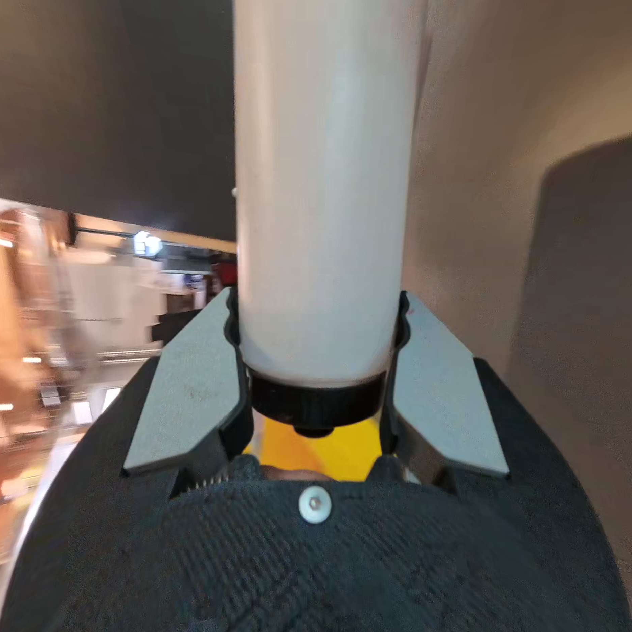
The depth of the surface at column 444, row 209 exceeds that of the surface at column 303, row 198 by 17.1 centimeters.
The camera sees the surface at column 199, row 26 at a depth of 27.3 centimeters.
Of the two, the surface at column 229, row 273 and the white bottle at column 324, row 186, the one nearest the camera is the white bottle at column 324, row 186.
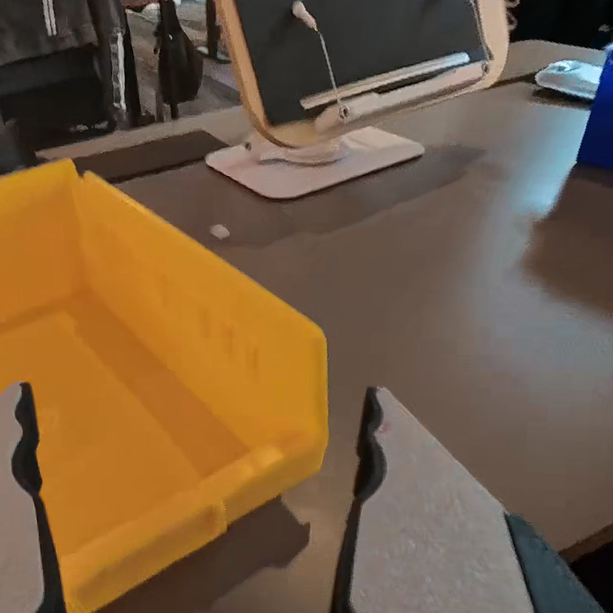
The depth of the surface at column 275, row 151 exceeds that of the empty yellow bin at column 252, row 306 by 43.4 centimeters.
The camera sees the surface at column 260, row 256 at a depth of 50.4 centimeters.
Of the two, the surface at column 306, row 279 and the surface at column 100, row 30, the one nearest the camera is the surface at column 306, row 279.
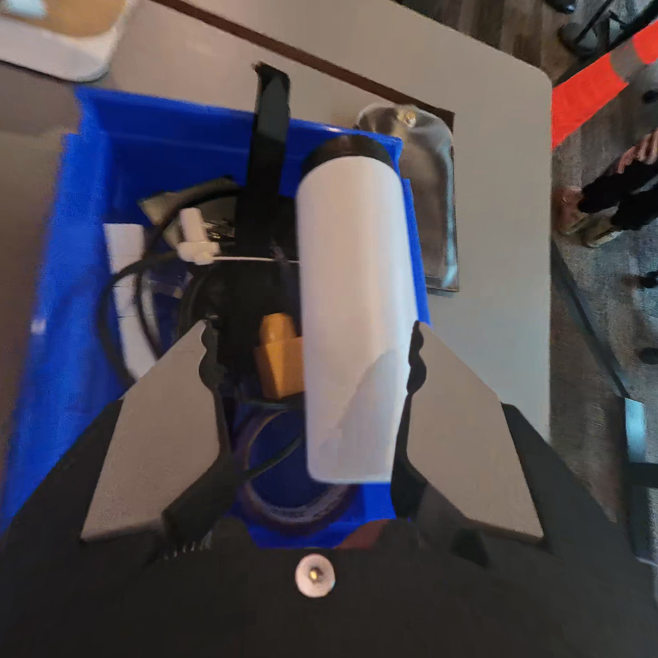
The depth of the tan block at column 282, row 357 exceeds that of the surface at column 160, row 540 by 15.6 centimeters.
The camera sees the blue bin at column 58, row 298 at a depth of 16.7 centimeters.
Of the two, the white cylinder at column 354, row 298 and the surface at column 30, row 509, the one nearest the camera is the surface at column 30, row 509.
